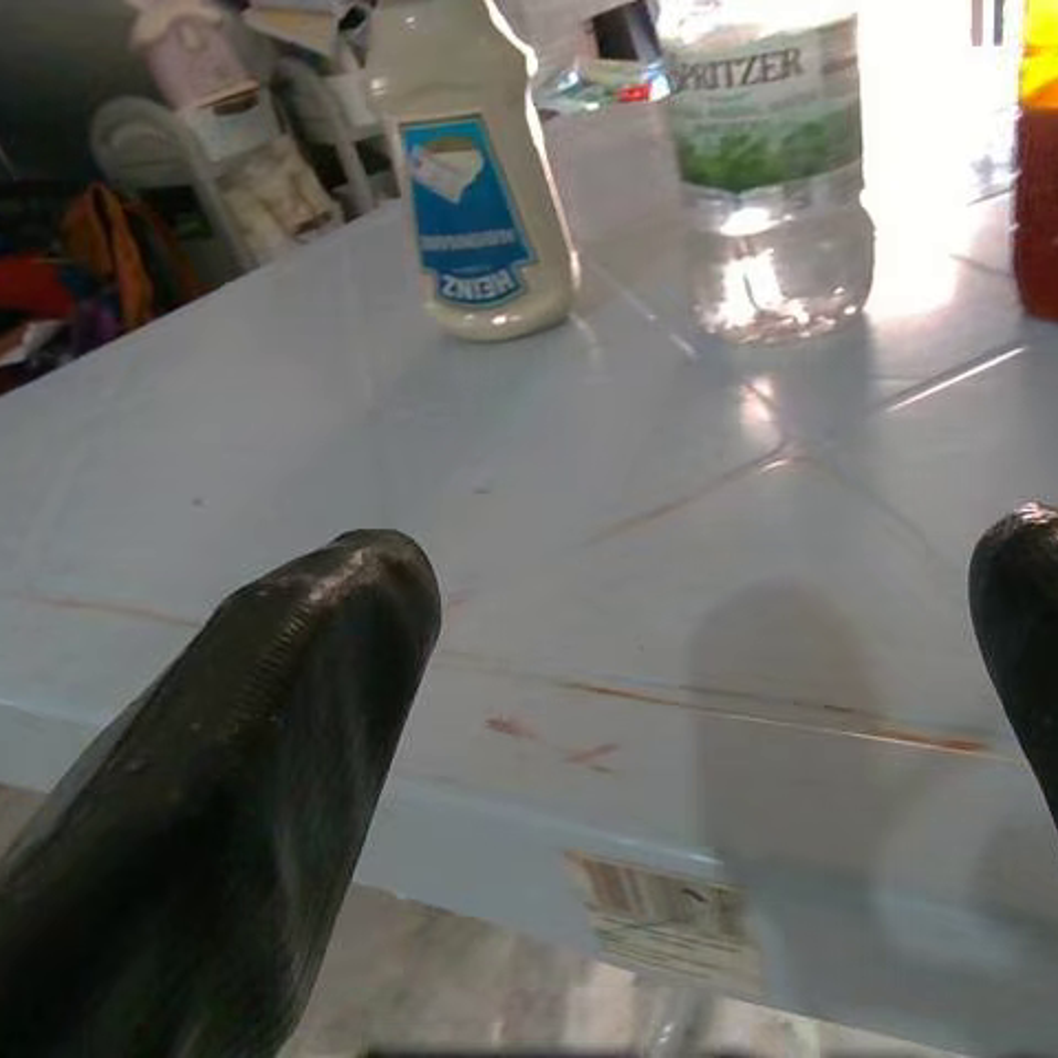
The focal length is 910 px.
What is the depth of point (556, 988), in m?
0.916
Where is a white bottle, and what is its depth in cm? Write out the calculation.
Location: (477, 199)
Endpoints: (400, 179), (545, 150)
Apparent size = sqrt((545 - 400)^2 + (179 - 150)^2) = 148 px
Real size ≈ 5.3 cm
Distance from the camera = focal length * real size / apparent size = 910 * 5.3 / 148 = 32.6 cm
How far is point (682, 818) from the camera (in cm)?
15.4
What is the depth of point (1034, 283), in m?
0.276
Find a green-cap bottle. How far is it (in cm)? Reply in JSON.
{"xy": [774, 155], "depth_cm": 27.0}
